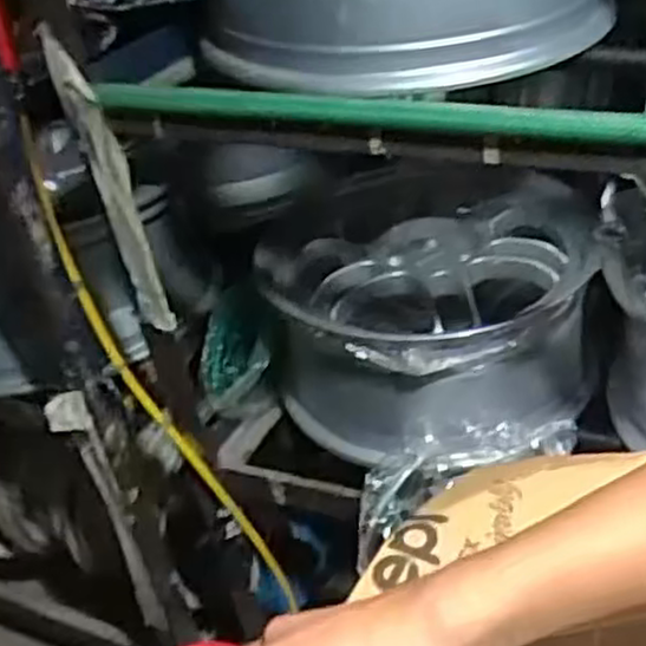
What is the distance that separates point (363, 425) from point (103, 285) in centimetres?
42.1

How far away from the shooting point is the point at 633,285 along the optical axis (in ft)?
3.40

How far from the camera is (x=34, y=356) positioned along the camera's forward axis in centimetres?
123.0

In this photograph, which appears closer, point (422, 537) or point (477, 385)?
point (422, 537)

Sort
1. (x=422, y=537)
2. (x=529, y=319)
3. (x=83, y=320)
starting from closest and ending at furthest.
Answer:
(x=422, y=537) → (x=529, y=319) → (x=83, y=320)

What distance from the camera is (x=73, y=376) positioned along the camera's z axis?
1199mm

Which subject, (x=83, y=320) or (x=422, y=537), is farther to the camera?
(x=83, y=320)

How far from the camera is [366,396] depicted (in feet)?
3.65

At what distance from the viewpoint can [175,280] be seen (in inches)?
55.96

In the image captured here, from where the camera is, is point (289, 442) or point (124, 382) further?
point (289, 442)

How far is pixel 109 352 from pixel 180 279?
257mm

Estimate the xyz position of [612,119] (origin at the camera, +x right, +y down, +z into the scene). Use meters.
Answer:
(0.222, -0.156, 0.637)

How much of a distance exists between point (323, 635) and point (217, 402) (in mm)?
810

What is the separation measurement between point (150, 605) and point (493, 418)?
2.213ft

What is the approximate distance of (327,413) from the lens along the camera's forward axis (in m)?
1.12

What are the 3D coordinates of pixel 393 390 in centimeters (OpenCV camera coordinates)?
(9.3, 8.6, 110.4)

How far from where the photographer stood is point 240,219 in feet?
5.67

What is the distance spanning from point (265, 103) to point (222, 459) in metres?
0.57

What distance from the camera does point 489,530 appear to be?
0.52 meters

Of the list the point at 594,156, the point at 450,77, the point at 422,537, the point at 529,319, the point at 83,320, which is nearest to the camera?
the point at 422,537

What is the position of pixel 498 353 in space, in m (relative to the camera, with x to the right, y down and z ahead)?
(0.214, 0.037, 1.029)

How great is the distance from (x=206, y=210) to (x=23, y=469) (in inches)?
22.45

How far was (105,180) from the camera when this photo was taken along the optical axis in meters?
0.93
